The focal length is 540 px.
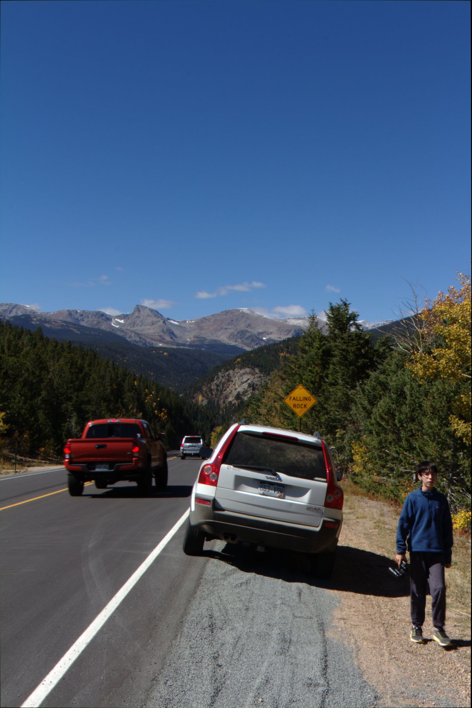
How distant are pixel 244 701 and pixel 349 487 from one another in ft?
53.9

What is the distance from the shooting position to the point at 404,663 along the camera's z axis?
15.1 ft

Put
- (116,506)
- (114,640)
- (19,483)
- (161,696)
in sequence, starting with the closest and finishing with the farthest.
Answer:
1. (161,696)
2. (114,640)
3. (116,506)
4. (19,483)

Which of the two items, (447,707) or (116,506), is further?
(116,506)

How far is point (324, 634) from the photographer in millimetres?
5137

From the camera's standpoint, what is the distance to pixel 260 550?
296 inches

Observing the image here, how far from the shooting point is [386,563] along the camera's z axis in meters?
8.40

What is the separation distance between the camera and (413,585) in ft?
17.6

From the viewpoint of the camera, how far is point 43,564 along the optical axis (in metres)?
7.06

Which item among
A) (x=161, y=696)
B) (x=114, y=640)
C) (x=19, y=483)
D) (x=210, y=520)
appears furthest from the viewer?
(x=19, y=483)

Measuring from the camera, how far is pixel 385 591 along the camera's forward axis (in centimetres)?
693

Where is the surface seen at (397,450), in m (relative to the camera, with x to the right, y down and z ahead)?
(4.82, 2.89, 16.17)

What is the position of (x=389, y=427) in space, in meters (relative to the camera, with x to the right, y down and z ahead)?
(4.77, 2.27, 16.88)

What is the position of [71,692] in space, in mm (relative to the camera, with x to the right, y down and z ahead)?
(-1127, 2325, 3730)

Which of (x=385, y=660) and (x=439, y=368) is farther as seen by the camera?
(x=439, y=368)

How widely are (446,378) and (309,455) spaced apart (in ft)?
28.3

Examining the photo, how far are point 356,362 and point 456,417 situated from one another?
18.8 metres

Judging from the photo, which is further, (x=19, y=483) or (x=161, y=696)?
(x=19, y=483)

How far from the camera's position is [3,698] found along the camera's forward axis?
361 cm

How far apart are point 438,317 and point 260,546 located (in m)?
15.8

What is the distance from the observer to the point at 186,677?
4020 mm

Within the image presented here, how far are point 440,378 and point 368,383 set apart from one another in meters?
6.62

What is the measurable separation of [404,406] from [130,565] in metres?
10.5
